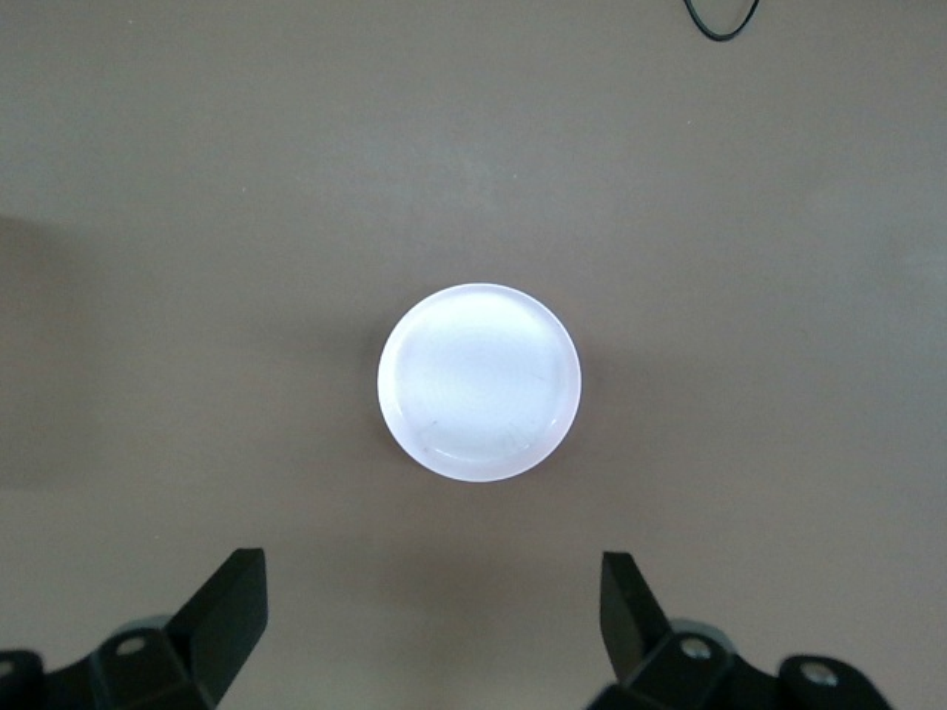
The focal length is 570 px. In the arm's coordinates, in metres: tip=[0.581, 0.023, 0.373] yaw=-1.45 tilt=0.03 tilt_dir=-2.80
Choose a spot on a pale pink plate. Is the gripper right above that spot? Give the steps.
Pale pink plate: pixel (478, 383)
Going straight down, the gripper lands at: (458, 363)
Gap right in the picture ≈ 0.019 m
Gap up in the picture ≈ -0.019 m
Picture right, in the arm's axes = (cos(yaw), sin(yaw)) = (cos(-1.45), sin(-1.45)) = (0.121, -0.993)
Picture up, in the arm's axes = (-sin(yaw), cos(yaw)) = (0.993, 0.121)
Move = gap right * picture right + gap up * picture up = 0.019 * (0.121, -0.993) + (-0.019) * (0.993, 0.121) = (-0.017, -0.021) m
Target = tip + move = (0.581, 0.023) + (-0.017, -0.021) = (0.564, 0.002) m
Length of the move = sqrt((-0.017)^2 + (-0.021)^2) = 0.027 m
Lined up (within 0.02 m)? 0.027 >= 0.02, so no
